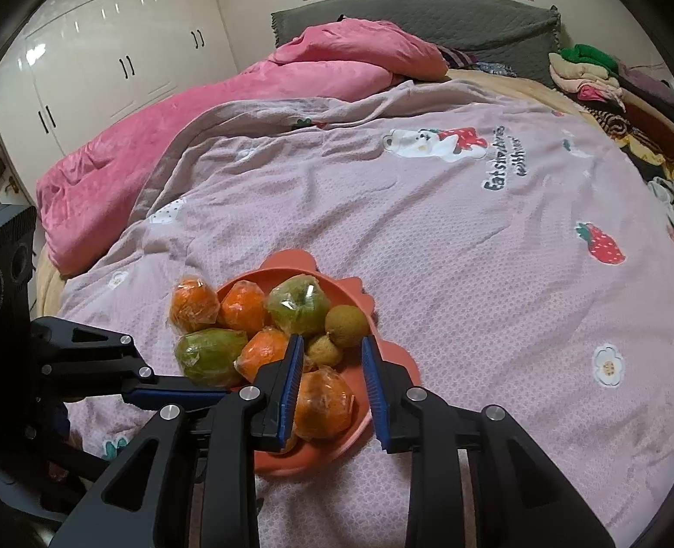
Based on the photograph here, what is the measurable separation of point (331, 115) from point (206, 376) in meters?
0.42

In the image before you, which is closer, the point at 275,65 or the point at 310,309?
the point at 310,309

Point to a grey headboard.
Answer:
(421, 17)

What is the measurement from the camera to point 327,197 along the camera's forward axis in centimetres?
26.0

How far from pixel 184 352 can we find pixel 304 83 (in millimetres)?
528

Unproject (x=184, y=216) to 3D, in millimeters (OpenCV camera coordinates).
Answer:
(-192, -74, 291)

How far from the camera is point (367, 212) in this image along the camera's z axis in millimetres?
238

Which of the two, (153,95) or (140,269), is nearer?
(140,269)

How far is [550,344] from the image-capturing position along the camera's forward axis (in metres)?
0.13

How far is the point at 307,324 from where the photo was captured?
0.16m

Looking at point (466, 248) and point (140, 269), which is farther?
point (140, 269)

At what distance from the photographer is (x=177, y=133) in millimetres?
309

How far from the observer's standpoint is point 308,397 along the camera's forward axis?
0.12m

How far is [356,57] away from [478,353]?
2.708ft

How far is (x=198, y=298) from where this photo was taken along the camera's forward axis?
0.514 feet

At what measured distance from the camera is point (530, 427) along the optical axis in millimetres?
101

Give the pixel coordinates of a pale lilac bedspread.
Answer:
(443,261)

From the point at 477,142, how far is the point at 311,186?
10.71 inches

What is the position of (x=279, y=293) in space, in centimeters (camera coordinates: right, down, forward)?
(-3.6, 1.2, 16.3)
